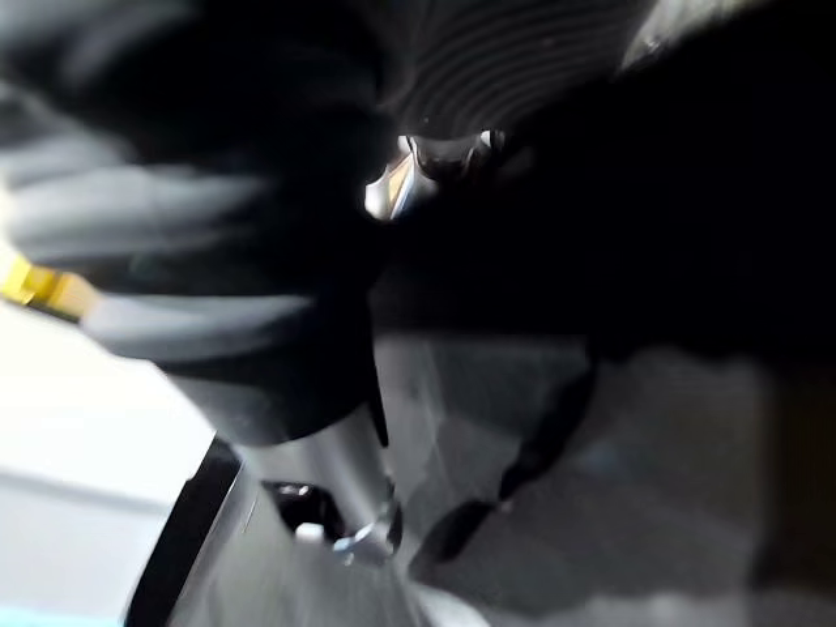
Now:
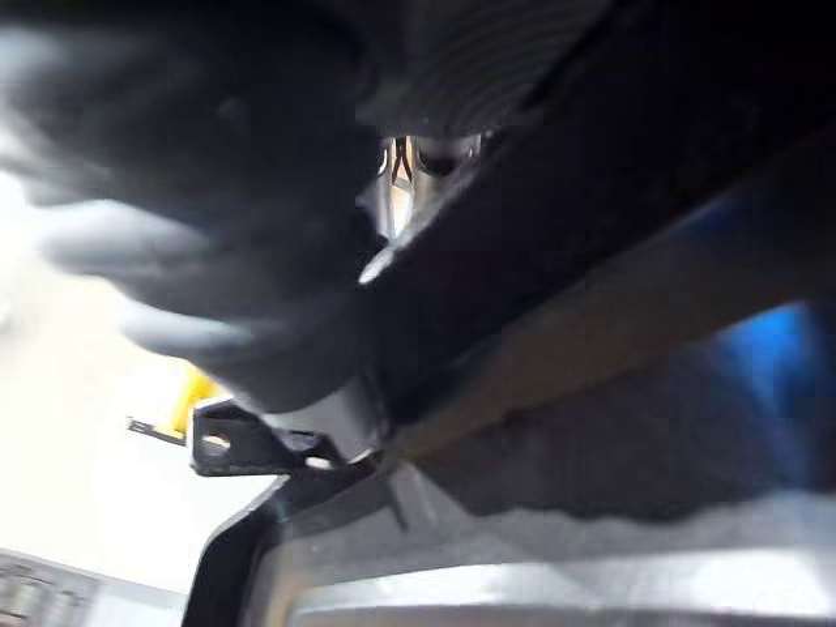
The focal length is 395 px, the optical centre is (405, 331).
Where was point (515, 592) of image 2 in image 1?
out of view
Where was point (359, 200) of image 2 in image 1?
on the gripper
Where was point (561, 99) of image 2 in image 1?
moved
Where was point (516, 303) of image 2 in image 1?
moved
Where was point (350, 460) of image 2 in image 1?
on the gripper
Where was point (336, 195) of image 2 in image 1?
on the gripper
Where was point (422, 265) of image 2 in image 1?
moved
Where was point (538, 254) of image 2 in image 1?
moved
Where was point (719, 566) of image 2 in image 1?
out of view
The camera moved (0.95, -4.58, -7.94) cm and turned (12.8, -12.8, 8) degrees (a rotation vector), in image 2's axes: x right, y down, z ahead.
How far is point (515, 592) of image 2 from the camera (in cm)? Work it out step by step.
In image 1: out of view, so can't triangulate
Depth by eye ≈ 9.2 cm
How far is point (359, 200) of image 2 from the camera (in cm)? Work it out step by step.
In image 1: it moves with the camera, so can't triangulate
Depth by eye ≈ 5.7 cm
